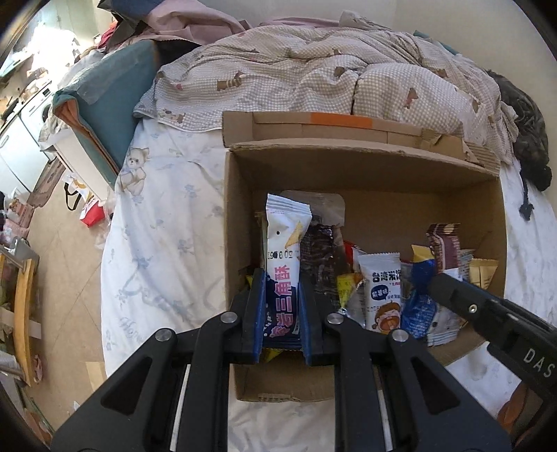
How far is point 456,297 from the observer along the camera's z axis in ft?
0.281

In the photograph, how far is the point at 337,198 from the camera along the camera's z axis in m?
0.218

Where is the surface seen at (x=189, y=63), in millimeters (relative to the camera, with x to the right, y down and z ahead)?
(-262, -463, 454)

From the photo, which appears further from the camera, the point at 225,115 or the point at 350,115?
the point at 350,115

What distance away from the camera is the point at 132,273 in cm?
24.0

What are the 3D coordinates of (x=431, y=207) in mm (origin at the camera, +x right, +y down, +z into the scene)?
(201, -20, 232)

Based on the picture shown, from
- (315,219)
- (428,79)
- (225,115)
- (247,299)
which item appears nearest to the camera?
(247,299)

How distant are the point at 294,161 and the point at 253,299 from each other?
0.104 m

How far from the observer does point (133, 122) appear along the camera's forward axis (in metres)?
0.401

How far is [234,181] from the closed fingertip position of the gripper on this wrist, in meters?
0.070

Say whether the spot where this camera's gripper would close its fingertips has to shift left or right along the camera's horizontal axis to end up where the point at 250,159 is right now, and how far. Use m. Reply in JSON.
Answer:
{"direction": "left", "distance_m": 0.021}

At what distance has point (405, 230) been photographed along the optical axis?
0.228 meters

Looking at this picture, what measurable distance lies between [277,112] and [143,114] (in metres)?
0.374

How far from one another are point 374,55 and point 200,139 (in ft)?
1.503

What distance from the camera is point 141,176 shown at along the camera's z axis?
33.1cm

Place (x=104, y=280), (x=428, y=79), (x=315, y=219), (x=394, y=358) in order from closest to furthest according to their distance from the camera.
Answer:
(x=394, y=358) < (x=315, y=219) < (x=104, y=280) < (x=428, y=79)

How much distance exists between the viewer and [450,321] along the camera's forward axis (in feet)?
0.466

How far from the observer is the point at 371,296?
0.532 feet

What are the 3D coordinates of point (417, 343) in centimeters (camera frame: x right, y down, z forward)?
(5.0, 4.4, 5.6)

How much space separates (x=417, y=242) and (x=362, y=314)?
12.8cm

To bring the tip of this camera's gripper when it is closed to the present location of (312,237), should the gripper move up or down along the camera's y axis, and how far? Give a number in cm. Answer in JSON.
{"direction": "up", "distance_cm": 2.1}

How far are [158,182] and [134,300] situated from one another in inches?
7.94

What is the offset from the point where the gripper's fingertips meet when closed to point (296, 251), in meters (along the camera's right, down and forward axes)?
(0.009, -0.019, -0.014)

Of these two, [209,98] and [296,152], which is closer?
[296,152]

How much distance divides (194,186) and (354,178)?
0.242m

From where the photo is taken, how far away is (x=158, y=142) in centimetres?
37.0
